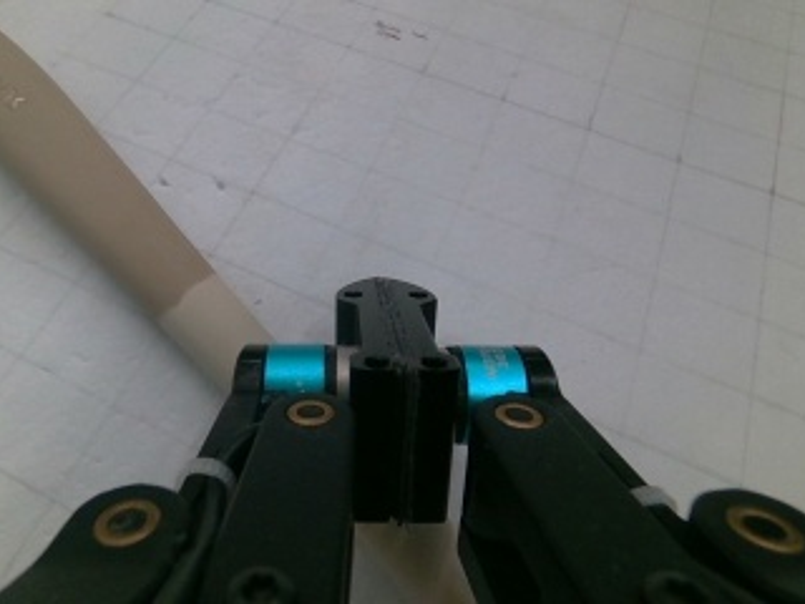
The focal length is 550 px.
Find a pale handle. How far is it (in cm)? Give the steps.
Location: (6, 101)
Edges: (53, 211), (114, 155)
Apparent size = √((114 − 53)² + (211 − 155)²) = 83 px
True size ≈ 1.9 cm
Depth = focal length × true size ÷ apparent size = 550 × 1.9 ÷ 83 = 12.6 cm
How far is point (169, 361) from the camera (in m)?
0.11
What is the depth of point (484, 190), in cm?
13.6
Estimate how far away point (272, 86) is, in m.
0.15
